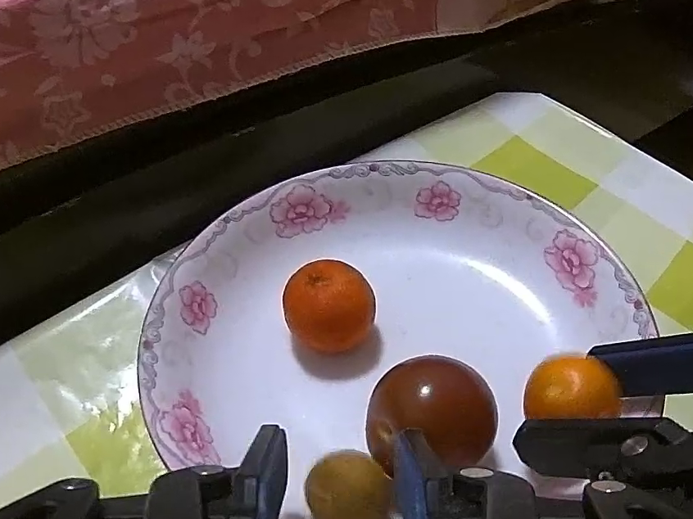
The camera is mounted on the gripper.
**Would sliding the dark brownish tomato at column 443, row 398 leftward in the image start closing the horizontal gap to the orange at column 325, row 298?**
yes

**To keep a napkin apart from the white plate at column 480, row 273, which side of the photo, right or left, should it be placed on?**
left

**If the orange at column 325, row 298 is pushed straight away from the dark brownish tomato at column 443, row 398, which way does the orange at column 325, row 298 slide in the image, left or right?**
left

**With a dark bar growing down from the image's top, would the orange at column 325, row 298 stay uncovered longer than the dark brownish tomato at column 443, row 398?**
no

